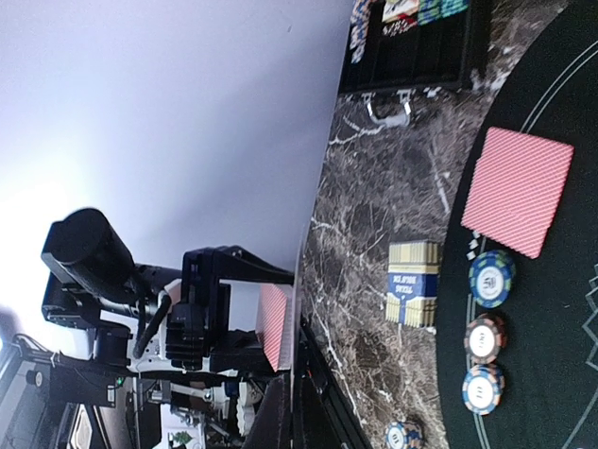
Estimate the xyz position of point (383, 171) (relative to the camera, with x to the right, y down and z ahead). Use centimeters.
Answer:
(11.7, -7.3, 43.6)

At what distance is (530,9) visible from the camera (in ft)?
0.646

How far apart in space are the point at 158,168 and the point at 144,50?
24.3cm

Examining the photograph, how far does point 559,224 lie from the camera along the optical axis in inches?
7.33

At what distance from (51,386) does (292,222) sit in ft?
2.963

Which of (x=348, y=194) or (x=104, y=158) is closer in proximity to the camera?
(x=348, y=194)

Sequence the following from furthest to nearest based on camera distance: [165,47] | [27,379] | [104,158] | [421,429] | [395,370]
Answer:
[27,379] > [104,158] > [165,47] > [395,370] > [421,429]

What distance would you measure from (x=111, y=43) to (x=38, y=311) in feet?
2.141

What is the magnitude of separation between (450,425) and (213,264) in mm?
273

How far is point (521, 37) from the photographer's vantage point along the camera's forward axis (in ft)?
0.701

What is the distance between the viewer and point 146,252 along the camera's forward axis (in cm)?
65.3

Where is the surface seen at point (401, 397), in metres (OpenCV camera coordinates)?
(0.122, 0.205, 0.335)

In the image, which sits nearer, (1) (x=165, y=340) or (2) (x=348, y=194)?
(1) (x=165, y=340)

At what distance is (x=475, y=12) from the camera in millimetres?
235

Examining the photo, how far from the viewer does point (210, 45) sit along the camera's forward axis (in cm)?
55.4

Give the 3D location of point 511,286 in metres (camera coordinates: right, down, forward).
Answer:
(0.165, 0.048, 0.212)

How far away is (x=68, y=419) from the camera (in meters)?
3.510

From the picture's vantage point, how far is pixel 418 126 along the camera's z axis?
36.6cm

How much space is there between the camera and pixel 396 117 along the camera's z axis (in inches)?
15.33

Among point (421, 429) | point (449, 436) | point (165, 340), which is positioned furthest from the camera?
point (421, 429)

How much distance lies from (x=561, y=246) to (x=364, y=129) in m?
0.367

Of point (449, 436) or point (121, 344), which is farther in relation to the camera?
point (121, 344)

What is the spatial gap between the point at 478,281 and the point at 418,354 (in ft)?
0.421
